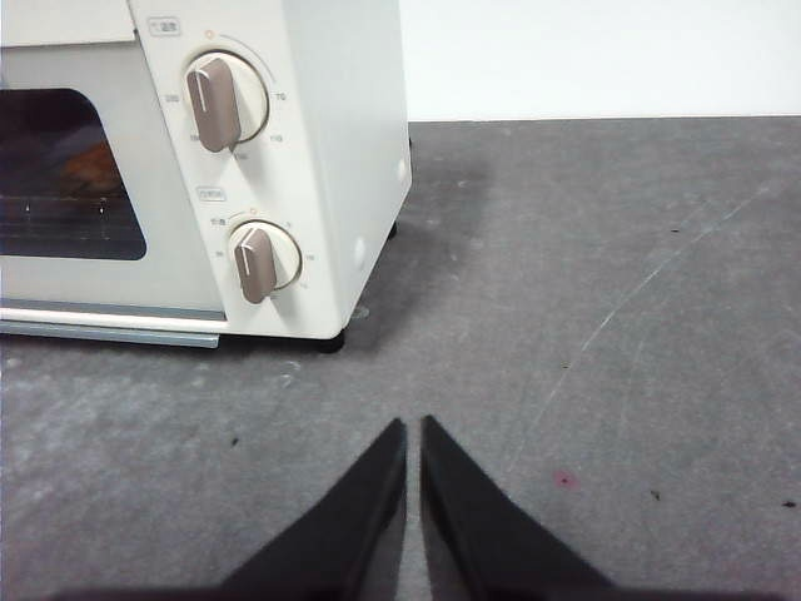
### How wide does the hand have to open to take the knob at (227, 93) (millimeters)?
29 mm.

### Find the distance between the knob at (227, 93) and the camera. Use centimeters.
22.5 cm.

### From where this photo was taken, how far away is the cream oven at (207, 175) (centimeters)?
25.7 cm.

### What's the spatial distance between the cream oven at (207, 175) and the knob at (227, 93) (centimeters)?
4.5 cm.

